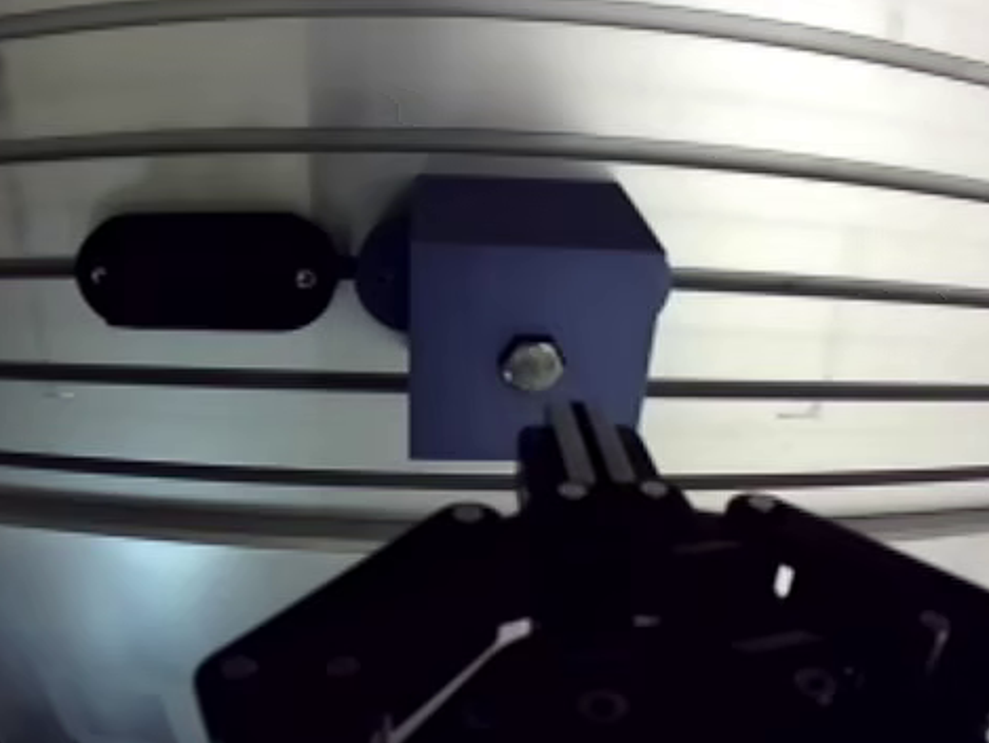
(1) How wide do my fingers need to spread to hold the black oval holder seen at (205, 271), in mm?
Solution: Somewhere near 44 mm.
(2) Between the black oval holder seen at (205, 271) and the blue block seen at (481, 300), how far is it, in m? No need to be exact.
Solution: Best guess: 0.11 m.
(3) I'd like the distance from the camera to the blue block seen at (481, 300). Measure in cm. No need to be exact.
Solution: The blue block seen at (481, 300) sits about 24 cm away.
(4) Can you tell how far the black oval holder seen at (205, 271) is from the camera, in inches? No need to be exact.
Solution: Maybe 11 in.
